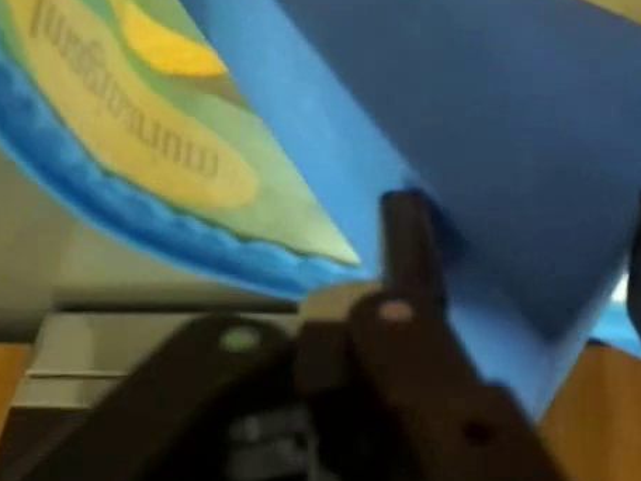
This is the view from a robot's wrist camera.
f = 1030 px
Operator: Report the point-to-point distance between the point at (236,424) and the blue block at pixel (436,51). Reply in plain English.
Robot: Straight-line distance, the point at (236,424) to the blue block at pixel (436,51): 10.1 centimetres.
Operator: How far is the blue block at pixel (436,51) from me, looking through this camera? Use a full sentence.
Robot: The scene depth at the blue block at pixel (436,51) is 19.0 centimetres.
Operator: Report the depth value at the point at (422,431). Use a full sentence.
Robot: The depth of the point at (422,431) is 9.7 centimetres.
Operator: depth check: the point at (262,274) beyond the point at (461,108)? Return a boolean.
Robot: True
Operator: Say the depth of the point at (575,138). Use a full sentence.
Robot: From the look of it, the point at (575,138) is 17.7 centimetres from the camera.
